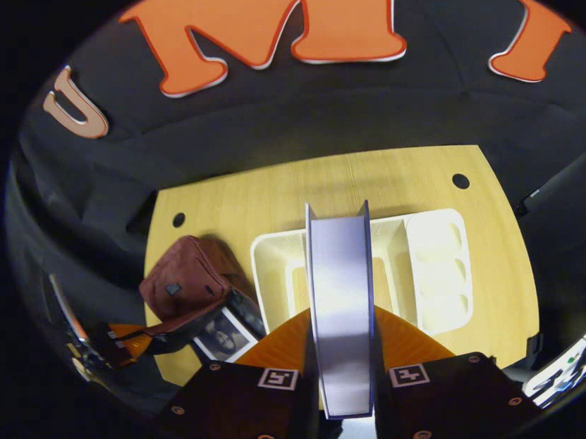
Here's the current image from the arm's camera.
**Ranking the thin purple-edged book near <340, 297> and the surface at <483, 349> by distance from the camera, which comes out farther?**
The surface at <483, 349> is farther.

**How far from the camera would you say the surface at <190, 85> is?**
It's 0.252 m away.

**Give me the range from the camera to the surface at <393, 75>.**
0.244 m from the camera.

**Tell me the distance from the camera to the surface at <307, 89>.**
0.288 m.

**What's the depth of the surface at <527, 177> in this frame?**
Its depth is about 0.455 m.

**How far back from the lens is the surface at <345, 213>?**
0.526 m, roughly.

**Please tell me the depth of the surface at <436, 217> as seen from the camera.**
About 0.295 m from the camera.

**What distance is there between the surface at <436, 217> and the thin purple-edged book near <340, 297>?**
It's about 0.283 m.

